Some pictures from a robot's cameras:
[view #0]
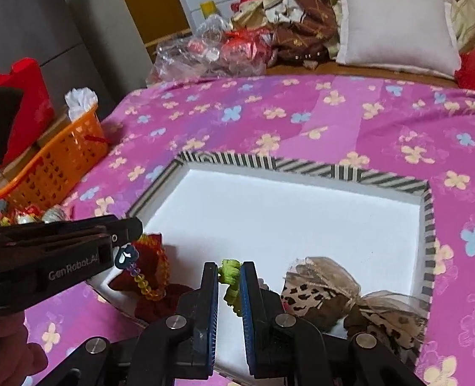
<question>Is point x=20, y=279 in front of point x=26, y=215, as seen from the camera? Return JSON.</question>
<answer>{"answer": true}</answer>
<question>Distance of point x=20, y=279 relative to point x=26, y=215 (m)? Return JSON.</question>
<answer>{"answer_m": 0.436}</answer>
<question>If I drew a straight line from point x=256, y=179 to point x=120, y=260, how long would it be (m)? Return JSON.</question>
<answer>{"answer_m": 0.204}</answer>
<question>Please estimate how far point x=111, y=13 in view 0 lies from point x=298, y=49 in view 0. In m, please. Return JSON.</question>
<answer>{"answer_m": 1.218}</answer>
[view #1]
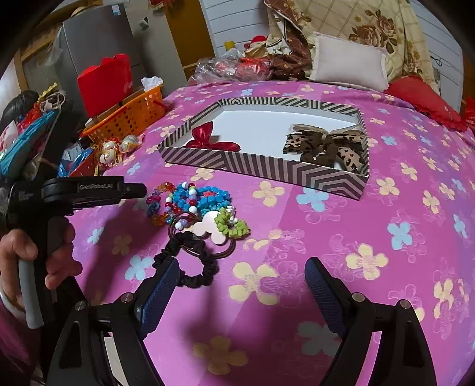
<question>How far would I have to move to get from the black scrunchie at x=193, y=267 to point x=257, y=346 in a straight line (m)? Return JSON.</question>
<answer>{"answer_m": 0.099}</answer>
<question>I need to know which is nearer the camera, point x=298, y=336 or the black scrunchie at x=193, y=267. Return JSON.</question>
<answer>{"answer": "point x=298, y=336"}</answer>
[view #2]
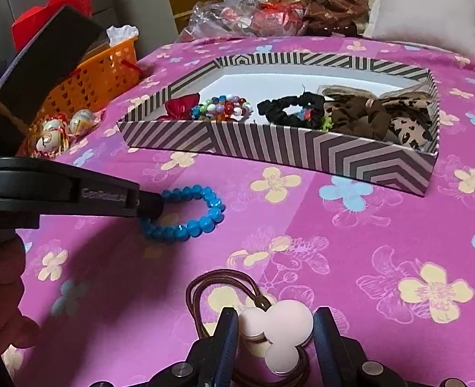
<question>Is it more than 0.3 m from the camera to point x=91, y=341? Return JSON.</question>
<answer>{"answer": false}</answer>
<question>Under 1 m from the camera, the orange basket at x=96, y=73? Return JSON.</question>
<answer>{"answer": true}</answer>
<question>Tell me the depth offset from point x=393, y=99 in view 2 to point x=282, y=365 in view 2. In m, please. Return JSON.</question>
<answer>{"answer_m": -0.100}</answer>
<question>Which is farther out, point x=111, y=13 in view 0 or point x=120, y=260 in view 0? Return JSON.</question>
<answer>{"answer": "point x=111, y=13 in view 0"}</answer>
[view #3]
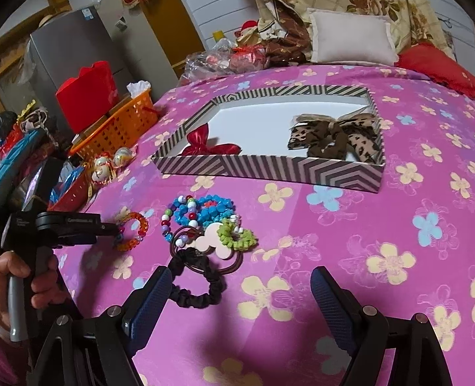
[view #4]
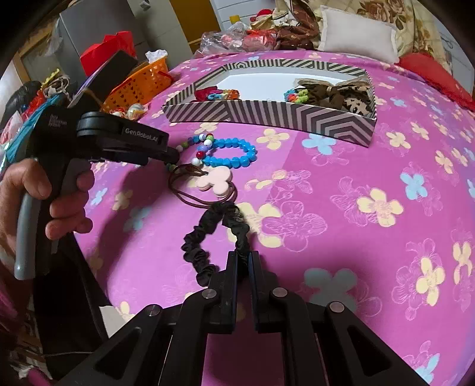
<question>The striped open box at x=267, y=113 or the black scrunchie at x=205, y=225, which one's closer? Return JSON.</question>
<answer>{"answer": "black scrunchie"}</answer>
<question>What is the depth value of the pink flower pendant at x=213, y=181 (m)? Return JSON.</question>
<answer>{"answer_m": 0.175}</answer>
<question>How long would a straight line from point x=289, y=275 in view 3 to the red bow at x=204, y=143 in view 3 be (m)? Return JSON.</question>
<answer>{"answer_m": 0.238}</answer>
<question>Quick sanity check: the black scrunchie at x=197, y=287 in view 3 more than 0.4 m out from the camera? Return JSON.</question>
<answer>{"answer": false}</answer>
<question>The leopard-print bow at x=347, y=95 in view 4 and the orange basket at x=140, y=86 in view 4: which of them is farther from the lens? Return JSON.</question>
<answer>{"answer": "orange basket"}</answer>
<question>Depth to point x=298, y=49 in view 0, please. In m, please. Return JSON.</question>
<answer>{"answer_m": 0.694}</answer>
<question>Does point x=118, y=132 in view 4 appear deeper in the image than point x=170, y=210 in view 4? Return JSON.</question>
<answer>{"answer": false}</answer>
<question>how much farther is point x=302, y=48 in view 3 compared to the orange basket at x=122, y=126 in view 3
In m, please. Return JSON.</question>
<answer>{"answer_m": 0.200}</answer>
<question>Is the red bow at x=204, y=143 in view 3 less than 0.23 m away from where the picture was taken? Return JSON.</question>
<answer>{"answer": false}</answer>
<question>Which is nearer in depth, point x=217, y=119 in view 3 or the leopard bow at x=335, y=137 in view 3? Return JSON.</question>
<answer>{"answer": "leopard bow at x=335, y=137 in view 3"}</answer>
